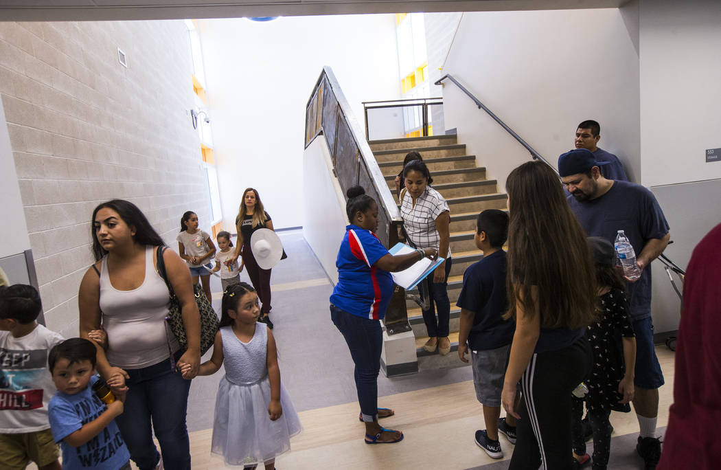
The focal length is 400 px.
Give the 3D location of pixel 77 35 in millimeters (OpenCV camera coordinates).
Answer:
(-3191, -2247, 4508)

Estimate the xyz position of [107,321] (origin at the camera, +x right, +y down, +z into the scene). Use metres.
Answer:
(-1.12, 0.38, 1.77)

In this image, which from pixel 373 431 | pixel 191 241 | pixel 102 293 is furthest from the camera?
pixel 191 241

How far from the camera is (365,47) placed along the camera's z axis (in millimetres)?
15789

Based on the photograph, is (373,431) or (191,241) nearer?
(373,431)

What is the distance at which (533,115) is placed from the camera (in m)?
4.88

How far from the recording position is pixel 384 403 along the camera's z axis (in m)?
3.02

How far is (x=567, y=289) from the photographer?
1.39 metres

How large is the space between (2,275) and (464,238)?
4.09 m

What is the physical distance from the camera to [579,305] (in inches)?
55.5

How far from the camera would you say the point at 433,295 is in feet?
11.1

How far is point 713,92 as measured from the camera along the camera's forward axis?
11.0 ft

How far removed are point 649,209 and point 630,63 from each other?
1.79 meters

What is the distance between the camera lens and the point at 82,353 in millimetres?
1593

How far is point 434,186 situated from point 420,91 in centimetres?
951

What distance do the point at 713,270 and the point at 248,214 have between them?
14.8ft

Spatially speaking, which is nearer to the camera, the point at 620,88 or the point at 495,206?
the point at 620,88

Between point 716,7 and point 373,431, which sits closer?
point 373,431

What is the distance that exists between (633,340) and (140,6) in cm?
349

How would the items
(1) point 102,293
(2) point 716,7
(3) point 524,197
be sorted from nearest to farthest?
(3) point 524,197 < (1) point 102,293 < (2) point 716,7

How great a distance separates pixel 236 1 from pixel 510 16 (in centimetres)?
387

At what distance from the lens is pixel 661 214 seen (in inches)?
89.0

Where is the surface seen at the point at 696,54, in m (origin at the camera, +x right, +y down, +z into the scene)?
(2.76, -1.48, 3.29)
